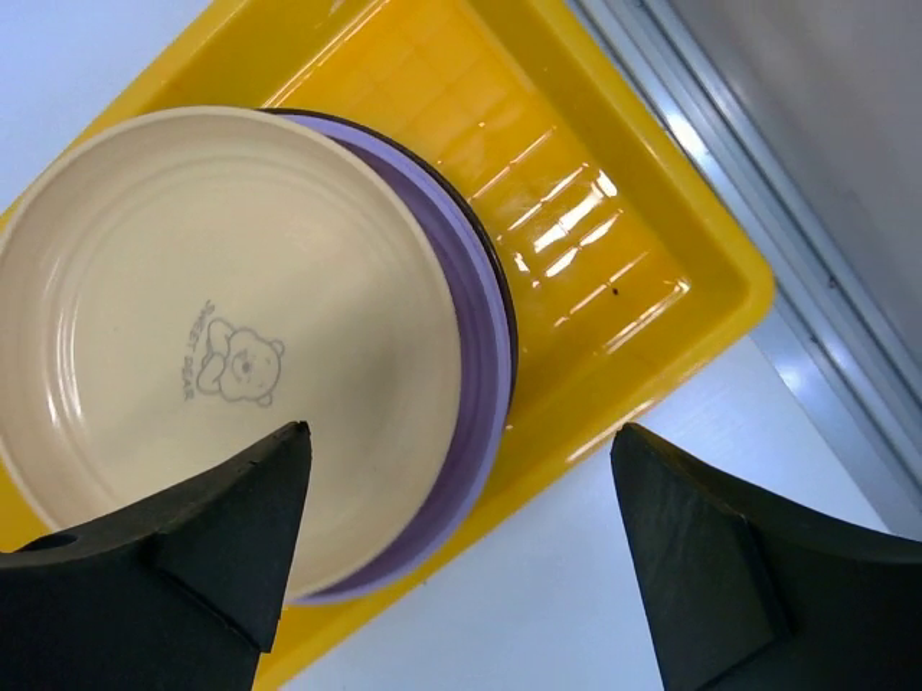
| the cream plate at (216, 281) depth (cm) | 22 |
| required lateral move for the cream plate at (216, 281) | left |
